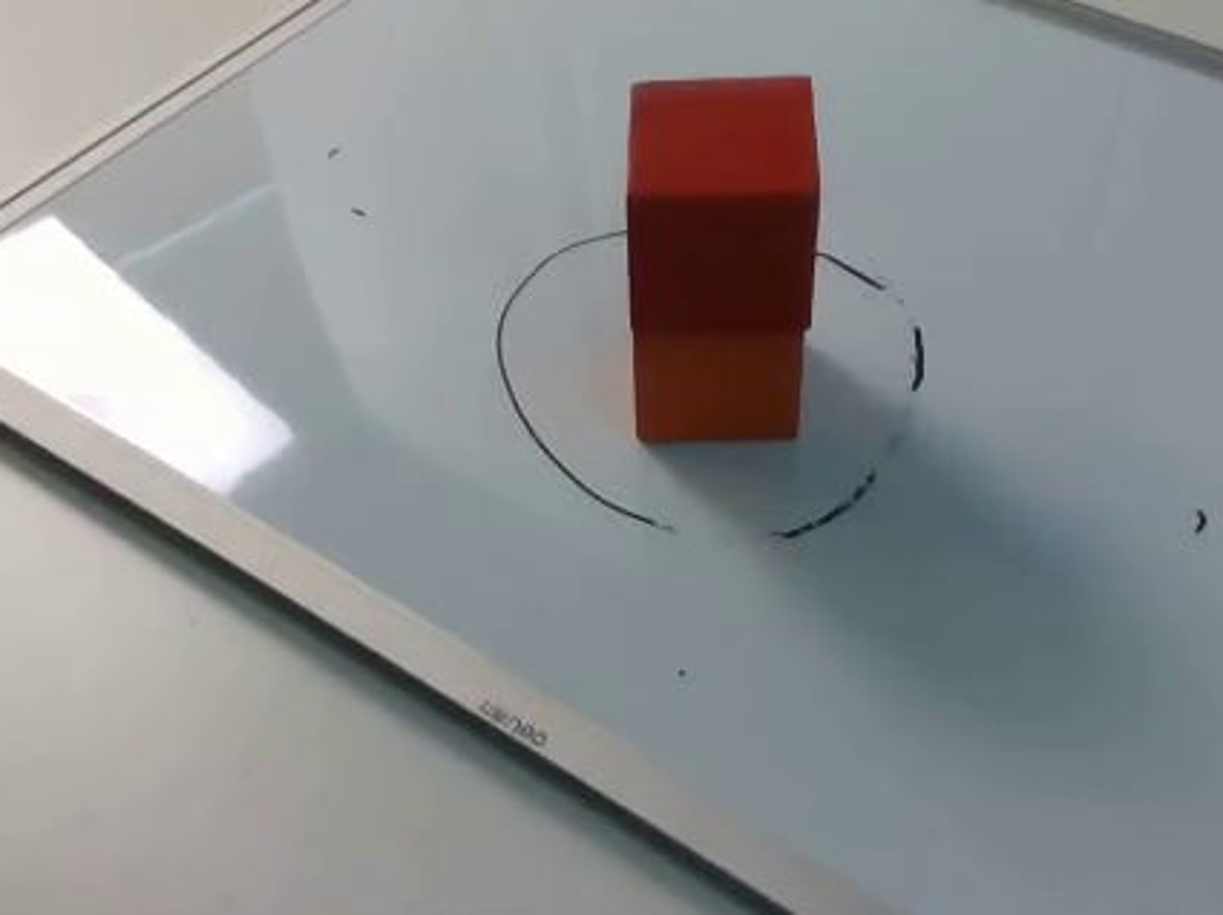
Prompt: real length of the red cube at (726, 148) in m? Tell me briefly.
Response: Around 0.103 meters, longest side.

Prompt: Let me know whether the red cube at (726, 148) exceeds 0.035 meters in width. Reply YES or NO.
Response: YES.

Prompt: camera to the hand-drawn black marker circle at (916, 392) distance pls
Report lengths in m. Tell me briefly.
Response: 0.535 meters.

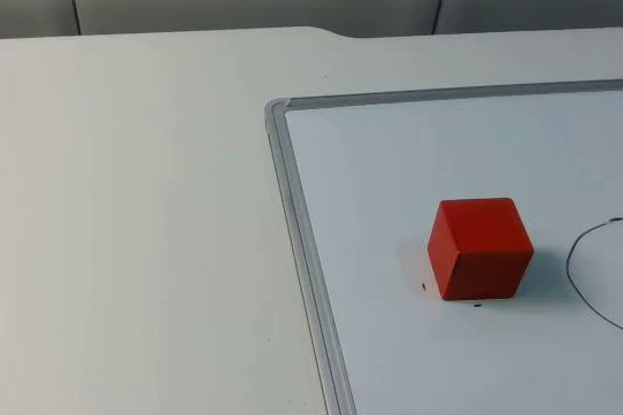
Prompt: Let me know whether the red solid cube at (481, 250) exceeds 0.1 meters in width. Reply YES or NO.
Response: NO.

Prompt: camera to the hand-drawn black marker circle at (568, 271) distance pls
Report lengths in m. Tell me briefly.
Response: 0.504 meters.

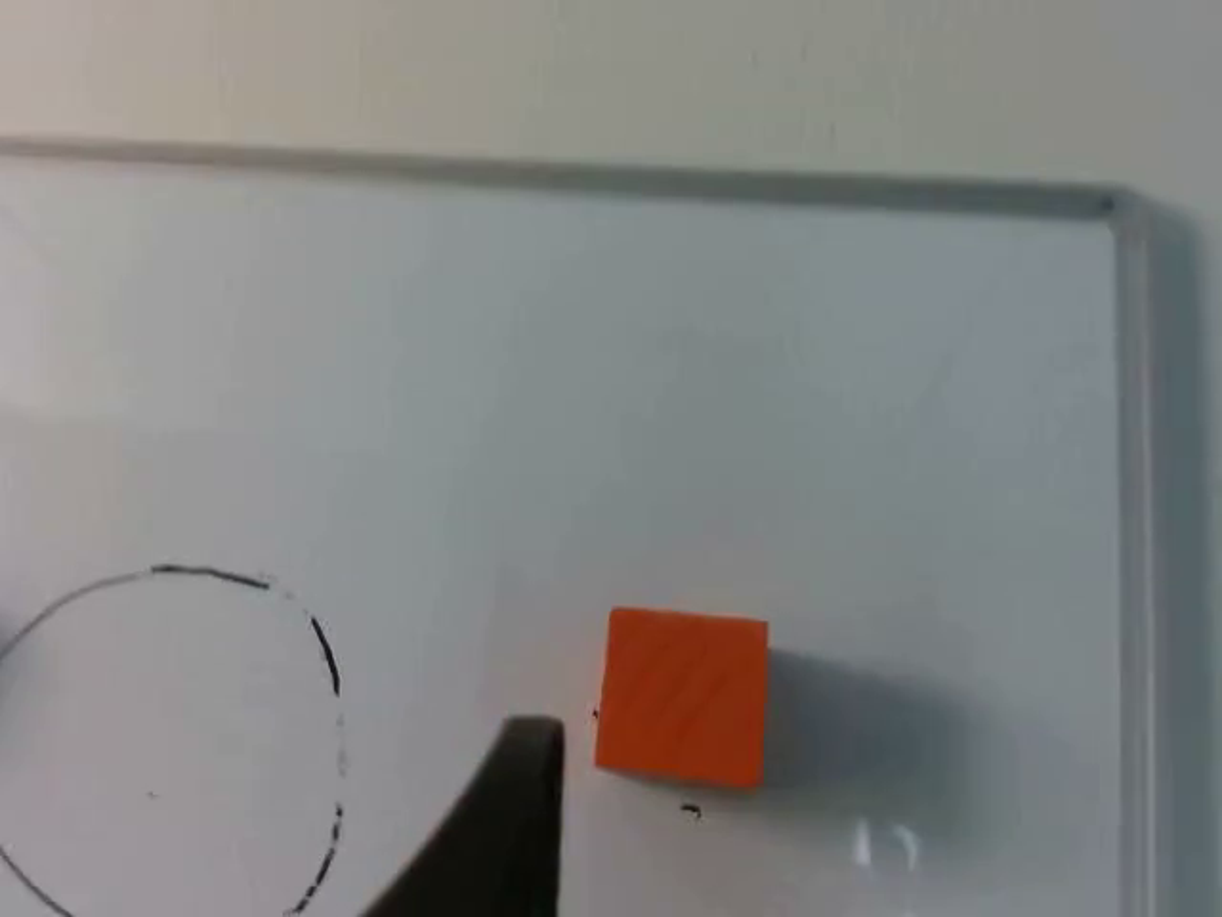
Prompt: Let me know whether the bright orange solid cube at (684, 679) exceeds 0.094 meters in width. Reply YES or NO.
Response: NO.

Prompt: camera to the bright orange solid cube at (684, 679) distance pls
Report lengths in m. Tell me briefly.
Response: 0.335 meters.

